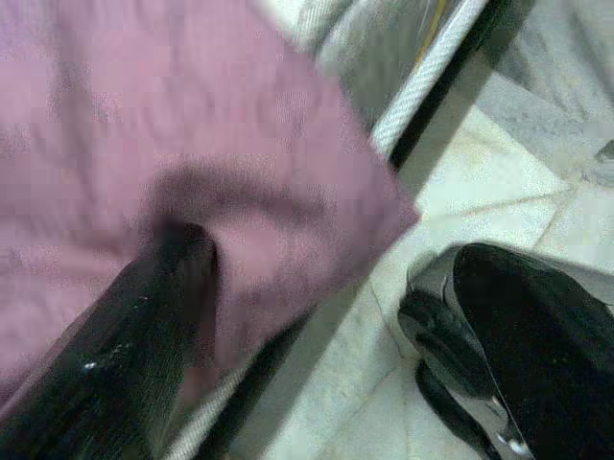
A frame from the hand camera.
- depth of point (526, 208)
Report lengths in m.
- Around 0.675 metres.
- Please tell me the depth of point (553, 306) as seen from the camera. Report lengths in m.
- Around 0.069 metres.
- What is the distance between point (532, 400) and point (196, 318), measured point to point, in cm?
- Estimated: 7.1 centimetres.
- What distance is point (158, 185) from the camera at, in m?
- Somewhere near 0.090 metres.
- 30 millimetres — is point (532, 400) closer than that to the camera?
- no
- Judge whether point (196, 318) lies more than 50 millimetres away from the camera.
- yes
